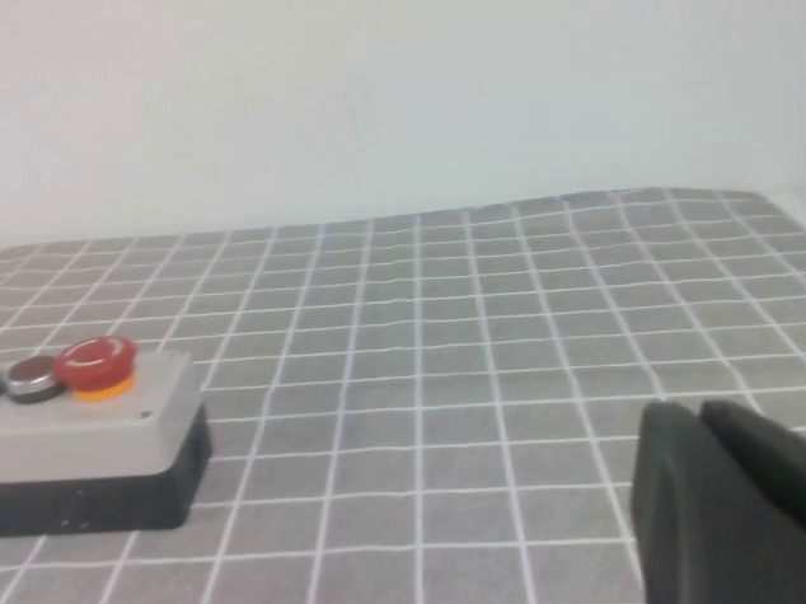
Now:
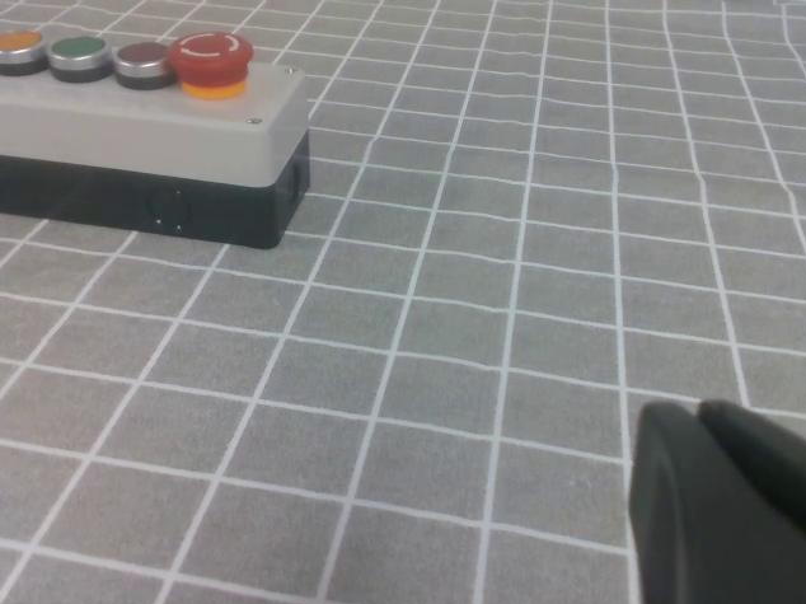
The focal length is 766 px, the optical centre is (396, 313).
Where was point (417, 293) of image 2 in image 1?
[327, 546]
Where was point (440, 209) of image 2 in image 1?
[340, 450]
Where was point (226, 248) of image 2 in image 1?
[135, 536]
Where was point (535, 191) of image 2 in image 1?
[427, 414]
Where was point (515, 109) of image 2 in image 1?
[398, 336]
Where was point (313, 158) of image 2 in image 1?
[213, 420]
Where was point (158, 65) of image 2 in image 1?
[46, 379]
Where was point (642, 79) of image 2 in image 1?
[507, 286]
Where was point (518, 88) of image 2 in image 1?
[398, 314]
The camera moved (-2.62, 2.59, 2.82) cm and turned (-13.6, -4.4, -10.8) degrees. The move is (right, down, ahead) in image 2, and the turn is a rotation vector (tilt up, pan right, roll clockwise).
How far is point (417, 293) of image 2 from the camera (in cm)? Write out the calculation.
Match in image 1: (327, 546)
Lens distortion: small
Corrected for the turn = (327, 546) rotated by (13.6, 4.4, 10.8) degrees = (364, 347)
Disparity in y = 347 - 293 = 54 px
Pixels from centre = 347 - 313 = 34 px
Depth = (focal length · move down - pixels from centre · move ahead) / disparity = (766 · 2.59 - 34 · 2.82) / 54 = (1983.94 - 95.88) / 54 = 1888.06 / 54 = 35.0 cm
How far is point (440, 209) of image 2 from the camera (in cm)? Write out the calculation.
Match in image 1: (340, 450)
Lens distortion: small
Corrected for the turn = (340, 450) rotated by (13.6, 4.4, 10.8) degrees = (392, 260)
Disparity in y = 260 - 209 = 51 px
Pixels from centre = 260 - 313 = -53 px
Depth = (focal length · move down - pixels from centre · move ahead) / disparity = (766 · 2.59 - (-53) · 2.82) / 51 = (1983.94 - (-149.46)) / 51 = 2133.4 / 51 = 41.8 cm
